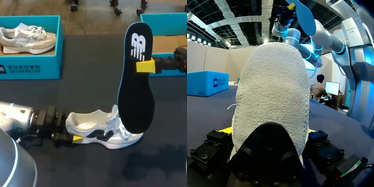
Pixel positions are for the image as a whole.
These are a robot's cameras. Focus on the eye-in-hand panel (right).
Input: Give me the range from the camera to pixel (223, 66).
A) 144cm B) 218cm
Output: B)
Input: Give me the range from the camera to pixel (293, 66).
A) 12cm B) 7cm
Output: B)
Input: Give me the range from the camera to pixel (223, 38).
A) 177cm B) 629cm C) 412cm D) 270cm
Output: C)
Input: Give me the range from the camera to pixel (220, 133).
A) 6cm B) 12cm
Output: A)
Input: Give me the range from the camera to pixel (210, 114).
A) 31cm B) 16cm
Output: B)
Input: Give me the range from the camera to pixel (305, 88).
A) 15cm B) 4cm C) 2cm D) 7cm
Output: D)
